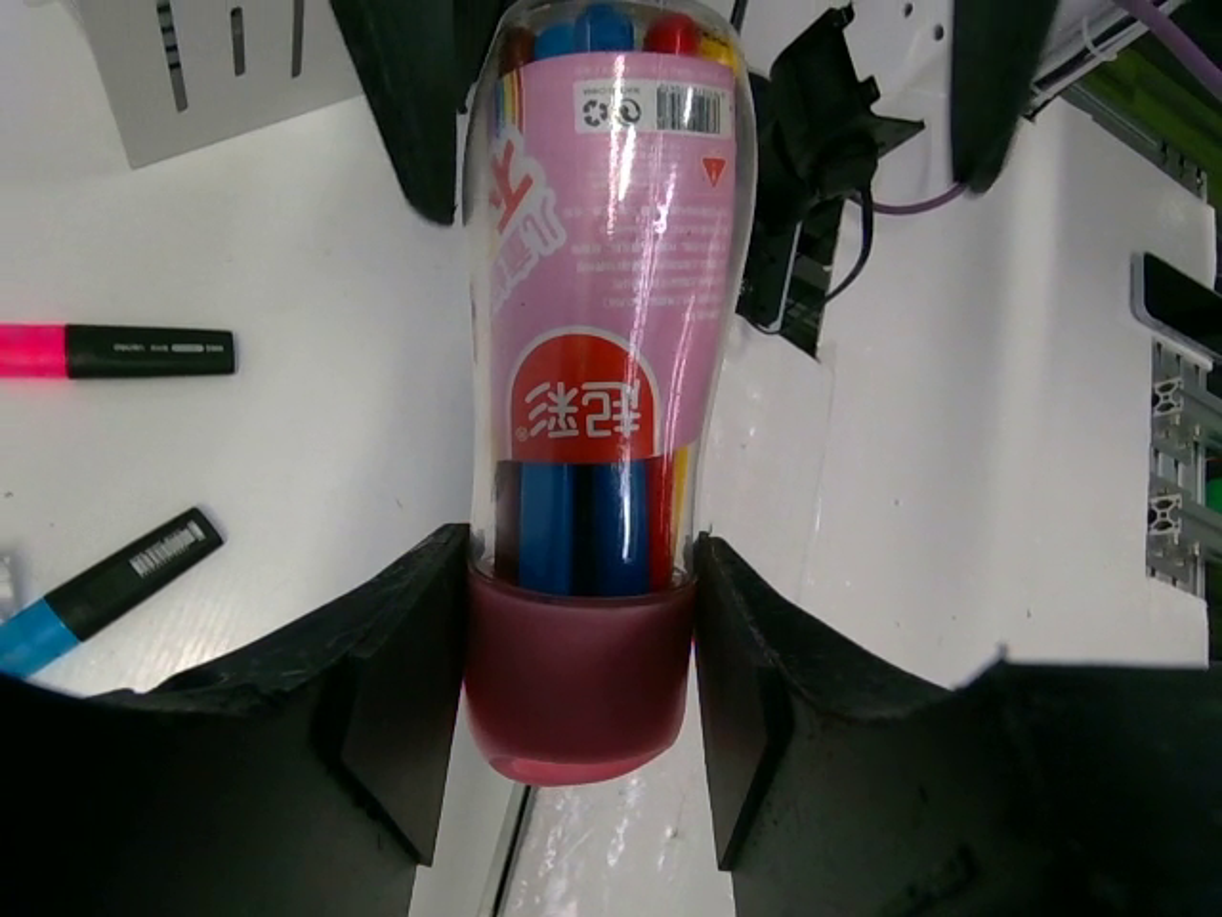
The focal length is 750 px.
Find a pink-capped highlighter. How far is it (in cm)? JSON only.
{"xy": [35, 352], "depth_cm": 35.0}
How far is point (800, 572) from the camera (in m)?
0.52
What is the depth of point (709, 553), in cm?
12.9
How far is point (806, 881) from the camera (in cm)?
7.0
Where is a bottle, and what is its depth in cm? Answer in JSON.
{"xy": [608, 170], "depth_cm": 11.1}
